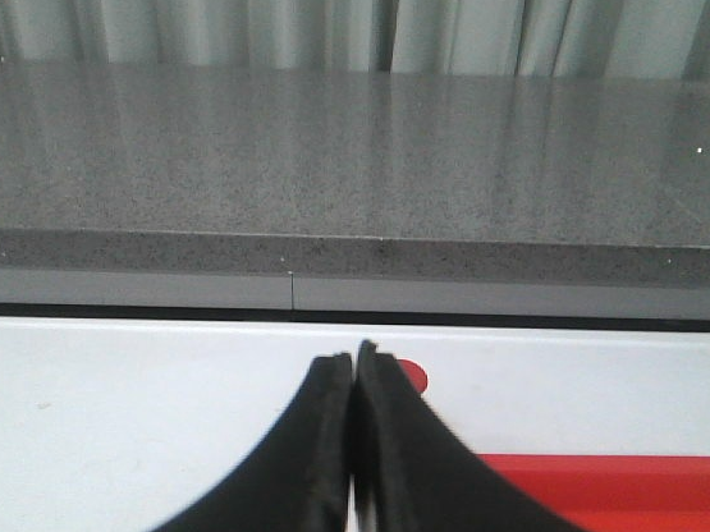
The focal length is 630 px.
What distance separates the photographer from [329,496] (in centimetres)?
7.6

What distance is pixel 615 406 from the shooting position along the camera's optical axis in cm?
51.1

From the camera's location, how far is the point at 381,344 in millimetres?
572

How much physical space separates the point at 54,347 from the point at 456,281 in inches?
14.33

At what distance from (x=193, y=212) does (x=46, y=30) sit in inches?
28.37

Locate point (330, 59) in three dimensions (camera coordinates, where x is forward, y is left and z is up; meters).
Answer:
(1.112, 0.043, 0.368)

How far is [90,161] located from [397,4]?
1.965 ft

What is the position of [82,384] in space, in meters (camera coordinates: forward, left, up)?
(0.519, 0.223, -0.097)

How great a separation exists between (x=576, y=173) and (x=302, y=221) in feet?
1.038

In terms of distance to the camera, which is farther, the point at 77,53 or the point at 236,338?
the point at 77,53

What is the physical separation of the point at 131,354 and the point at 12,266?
138mm

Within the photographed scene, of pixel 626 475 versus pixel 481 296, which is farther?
pixel 481 296

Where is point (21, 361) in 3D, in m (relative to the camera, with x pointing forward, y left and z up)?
(0.541, 0.285, -0.081)

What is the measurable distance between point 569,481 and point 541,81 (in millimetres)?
802

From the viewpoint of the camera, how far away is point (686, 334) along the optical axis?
0.594 meters

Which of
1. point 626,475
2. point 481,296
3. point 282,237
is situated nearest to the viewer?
point 626,475

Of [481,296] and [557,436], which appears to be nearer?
[557,436]

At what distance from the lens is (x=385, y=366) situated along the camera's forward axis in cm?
11.4

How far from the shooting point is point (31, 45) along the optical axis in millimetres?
1078

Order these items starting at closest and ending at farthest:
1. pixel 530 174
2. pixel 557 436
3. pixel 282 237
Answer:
pixel 557 436 → pixel 282 237 → pixel 530 174

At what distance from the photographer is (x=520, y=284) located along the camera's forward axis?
1.911 ft

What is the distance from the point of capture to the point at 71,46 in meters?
1.112

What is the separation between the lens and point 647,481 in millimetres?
417
